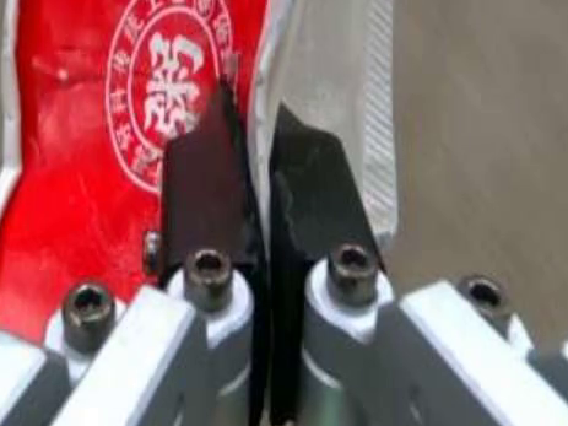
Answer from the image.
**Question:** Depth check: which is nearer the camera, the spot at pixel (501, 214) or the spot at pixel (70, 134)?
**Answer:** the spot at pixel (70, 134)

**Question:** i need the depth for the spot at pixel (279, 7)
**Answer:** 100 mm

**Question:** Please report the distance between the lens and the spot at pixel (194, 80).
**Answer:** 129 mm

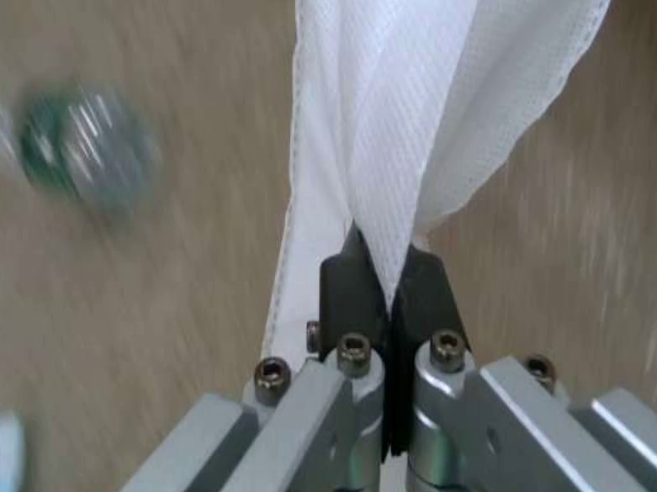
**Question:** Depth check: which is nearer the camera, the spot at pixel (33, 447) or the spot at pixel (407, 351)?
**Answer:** the spot at pixel (407, 351)

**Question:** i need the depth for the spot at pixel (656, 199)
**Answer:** 194 mm

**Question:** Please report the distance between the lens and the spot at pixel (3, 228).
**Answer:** 346 mm

